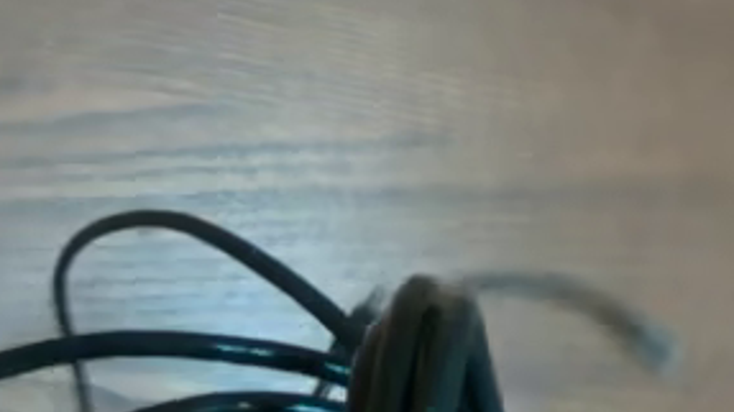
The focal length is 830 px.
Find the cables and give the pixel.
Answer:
(407, 410)

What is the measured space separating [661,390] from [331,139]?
20.2cm

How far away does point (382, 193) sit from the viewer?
0.39 m

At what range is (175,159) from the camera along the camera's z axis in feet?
1.19

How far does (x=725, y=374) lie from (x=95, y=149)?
0.32 m

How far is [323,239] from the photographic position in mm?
372

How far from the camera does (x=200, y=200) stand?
361mm

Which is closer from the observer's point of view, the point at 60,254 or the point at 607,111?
the point at 60,254

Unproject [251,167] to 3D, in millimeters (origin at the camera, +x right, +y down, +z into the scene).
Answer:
(-50, -16, 371)

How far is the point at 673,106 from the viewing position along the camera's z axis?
0.45 metres

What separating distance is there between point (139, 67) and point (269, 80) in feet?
0.19

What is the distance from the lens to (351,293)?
369 mm

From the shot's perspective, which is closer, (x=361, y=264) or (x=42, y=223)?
(x=42, y=223)

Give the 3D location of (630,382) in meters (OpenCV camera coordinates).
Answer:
(0.129, 0.086, 0.397)

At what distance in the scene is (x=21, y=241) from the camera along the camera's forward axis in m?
0.34

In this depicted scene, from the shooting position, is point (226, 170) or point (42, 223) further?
point (226, 170)

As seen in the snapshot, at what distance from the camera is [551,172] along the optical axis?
41.5 centimetres

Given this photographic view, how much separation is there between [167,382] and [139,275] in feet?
0.15
